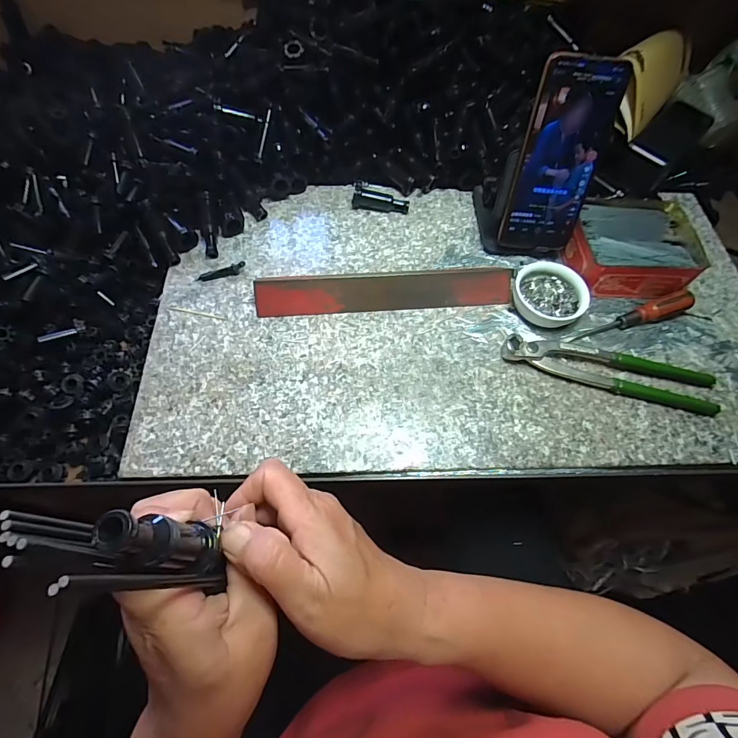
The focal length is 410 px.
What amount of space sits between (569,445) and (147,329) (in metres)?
0.414

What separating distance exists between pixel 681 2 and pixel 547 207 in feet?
1.184

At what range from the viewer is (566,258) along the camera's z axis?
0.463 metres

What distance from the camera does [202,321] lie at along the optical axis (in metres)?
0.410

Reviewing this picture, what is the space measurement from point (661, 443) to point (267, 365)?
0.370 meters

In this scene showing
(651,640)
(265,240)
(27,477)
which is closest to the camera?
(651,640)

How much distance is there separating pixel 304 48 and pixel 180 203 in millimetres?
232

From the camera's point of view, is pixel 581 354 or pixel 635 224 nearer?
pixel 581 354

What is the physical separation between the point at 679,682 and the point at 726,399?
0.278 metres

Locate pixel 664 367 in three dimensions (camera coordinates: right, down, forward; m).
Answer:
(0.293, -0.001, 0.408)

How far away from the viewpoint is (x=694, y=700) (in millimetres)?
230

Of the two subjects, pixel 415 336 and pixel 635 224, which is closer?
pixel 415 336

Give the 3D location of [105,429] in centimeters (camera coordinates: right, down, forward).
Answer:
(-23.5, 5.4, 36.7)

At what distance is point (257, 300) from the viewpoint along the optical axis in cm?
41.0

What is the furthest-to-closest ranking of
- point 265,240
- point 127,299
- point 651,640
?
point 265,240 > point 127,299 > point 651,640

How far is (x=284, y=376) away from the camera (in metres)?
0.385

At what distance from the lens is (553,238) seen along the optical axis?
0.448 meters

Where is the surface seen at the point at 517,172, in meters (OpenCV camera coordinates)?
(0.149, -0.196, 0.411)

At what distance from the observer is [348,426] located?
366 millimetres

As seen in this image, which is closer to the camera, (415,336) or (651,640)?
(651,640)

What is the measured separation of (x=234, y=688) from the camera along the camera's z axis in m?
0.186

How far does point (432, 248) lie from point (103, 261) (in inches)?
13.81

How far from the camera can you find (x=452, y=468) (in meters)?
0.354
